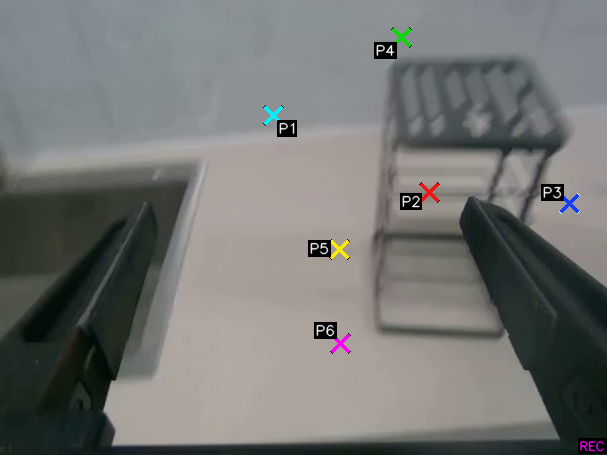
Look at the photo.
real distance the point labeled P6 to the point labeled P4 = 22.2 inches
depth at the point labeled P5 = 20.5 inches
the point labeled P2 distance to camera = 25.3 inches
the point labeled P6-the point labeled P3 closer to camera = the point labeled P6
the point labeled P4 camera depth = 28.6 inches
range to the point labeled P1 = 30.9 inches
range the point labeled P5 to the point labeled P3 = 14.2 inches
